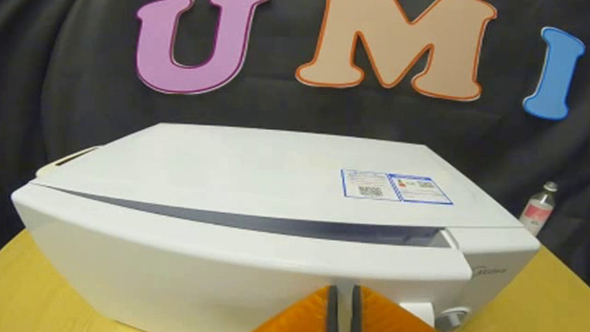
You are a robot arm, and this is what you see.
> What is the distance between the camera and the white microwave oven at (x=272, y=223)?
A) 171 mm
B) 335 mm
A)
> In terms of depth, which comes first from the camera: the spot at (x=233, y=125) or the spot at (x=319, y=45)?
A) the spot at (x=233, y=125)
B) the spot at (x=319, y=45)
B)
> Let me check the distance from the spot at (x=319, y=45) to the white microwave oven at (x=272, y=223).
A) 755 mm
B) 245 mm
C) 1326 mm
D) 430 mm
D)
